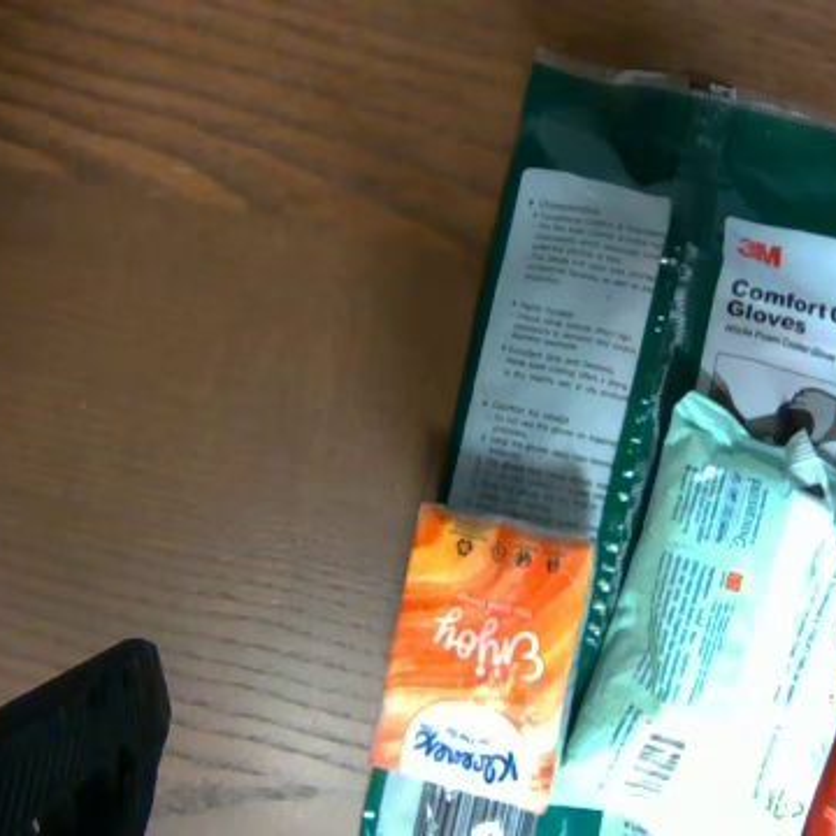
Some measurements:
Approaching the orange tissue packet at (486, 639) to sweep it apart from the pale green wipes packet at (769, 544): come at it from the left or right, in camera terms?
right

From the camera's view, which side of the gripper is the pale green wipes packet at (769, 544) not on, right or left?
left

